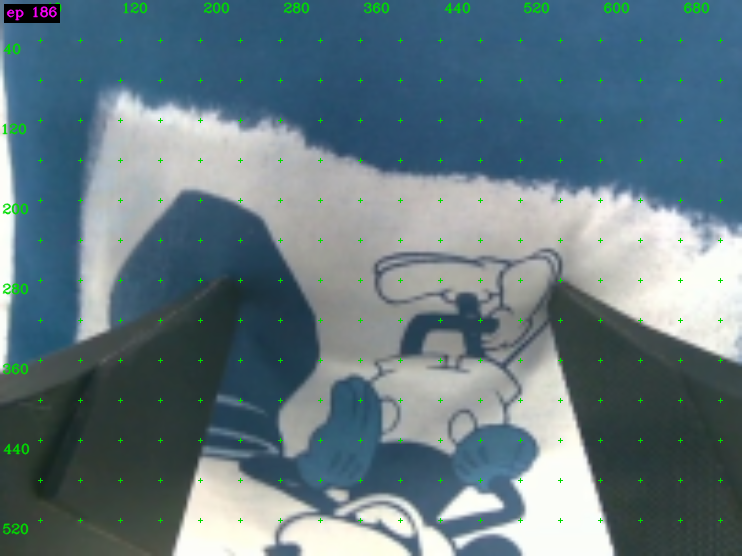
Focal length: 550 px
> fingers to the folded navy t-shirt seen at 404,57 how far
6.2 cm
